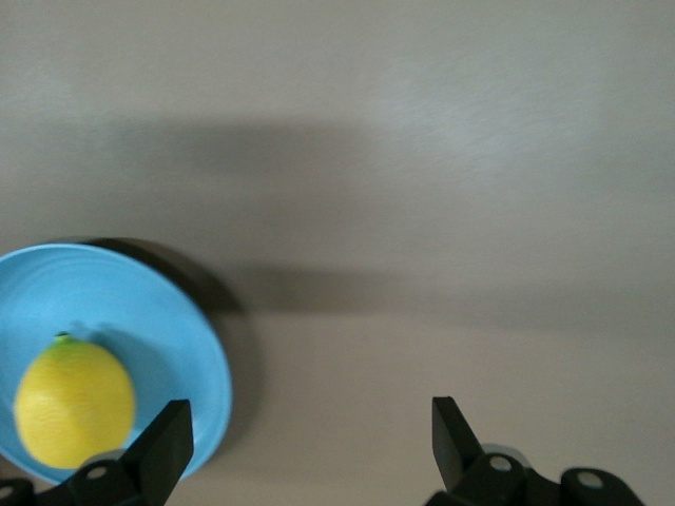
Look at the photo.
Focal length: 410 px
Compared with the jaws, the lemon located at <74, 403> is off to the left.
The left/right gap between the gripper fingers and the blue plate located at <90, 292> measures 0.161 m left.
Counting only the direction the gripper points, the lemon located at <74, 403> is ahead of the jaw tips by 0.082 m.
In the pointing direction, the distance still to close between the jaws and the blue plate located at <90, 292> is 0.122 m.
Going by the hand-eye camera, the hand must shift toward the lemon located at <74, 403> down.
